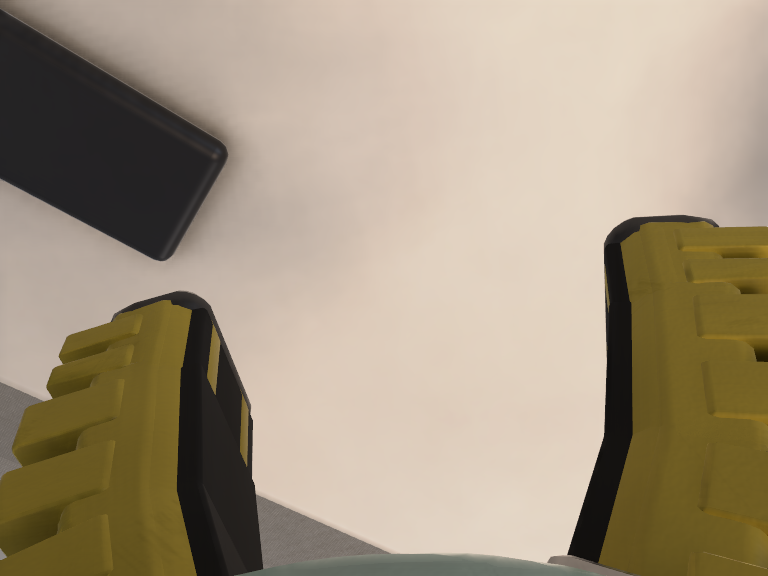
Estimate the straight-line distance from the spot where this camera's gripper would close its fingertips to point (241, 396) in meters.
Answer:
0.035

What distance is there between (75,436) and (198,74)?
7.01 inches

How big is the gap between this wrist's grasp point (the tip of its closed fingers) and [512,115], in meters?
0.153

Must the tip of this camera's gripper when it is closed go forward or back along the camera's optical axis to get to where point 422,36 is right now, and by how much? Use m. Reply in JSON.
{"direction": "forward", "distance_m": 0.112}

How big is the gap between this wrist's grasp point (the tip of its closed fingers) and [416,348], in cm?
18.7

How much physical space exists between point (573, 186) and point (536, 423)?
0.415 ft

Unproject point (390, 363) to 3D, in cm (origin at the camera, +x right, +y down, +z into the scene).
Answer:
(0.3, 3.5, 30.9)

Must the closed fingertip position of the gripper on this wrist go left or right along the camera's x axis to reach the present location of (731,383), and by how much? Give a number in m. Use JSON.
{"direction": "right", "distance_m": 0.034}

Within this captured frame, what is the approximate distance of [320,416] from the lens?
1.076 ft

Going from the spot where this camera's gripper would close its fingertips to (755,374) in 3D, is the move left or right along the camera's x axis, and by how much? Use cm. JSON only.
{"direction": "right", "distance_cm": 3.7}

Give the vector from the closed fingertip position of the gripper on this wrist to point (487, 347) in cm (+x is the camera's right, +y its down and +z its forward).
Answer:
(4.2, 1.5, 18.5)

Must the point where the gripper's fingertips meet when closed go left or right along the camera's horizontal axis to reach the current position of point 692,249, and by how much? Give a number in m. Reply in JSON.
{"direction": "right", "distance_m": 0.041}

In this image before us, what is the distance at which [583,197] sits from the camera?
0.261 metres

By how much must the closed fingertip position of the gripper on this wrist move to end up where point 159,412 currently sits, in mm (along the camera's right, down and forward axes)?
(-36, 5, -25)

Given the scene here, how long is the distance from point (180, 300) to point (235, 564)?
51 mm

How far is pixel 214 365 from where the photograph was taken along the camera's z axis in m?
0.113

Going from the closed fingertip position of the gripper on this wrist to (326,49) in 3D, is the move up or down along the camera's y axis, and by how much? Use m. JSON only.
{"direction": "up", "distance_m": 0.096}

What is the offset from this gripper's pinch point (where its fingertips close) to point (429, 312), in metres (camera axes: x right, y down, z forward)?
(0.015, -0.001, 0.175)

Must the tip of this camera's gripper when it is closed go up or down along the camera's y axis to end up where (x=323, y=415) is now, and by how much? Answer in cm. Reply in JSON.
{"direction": "down", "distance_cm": 5.1}

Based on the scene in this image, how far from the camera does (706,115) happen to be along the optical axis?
243mm
